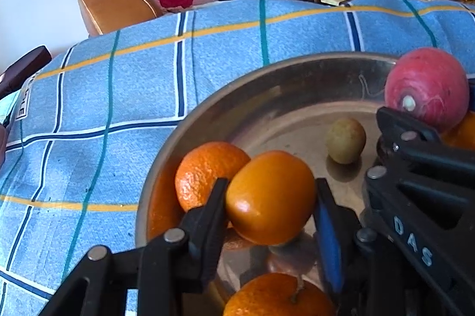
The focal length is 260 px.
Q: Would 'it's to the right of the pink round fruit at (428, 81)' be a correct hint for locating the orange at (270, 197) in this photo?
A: no
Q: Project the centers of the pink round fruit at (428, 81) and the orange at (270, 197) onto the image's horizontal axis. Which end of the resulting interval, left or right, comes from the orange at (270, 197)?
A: left
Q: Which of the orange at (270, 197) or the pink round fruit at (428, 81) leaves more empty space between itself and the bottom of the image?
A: the pink round fruit
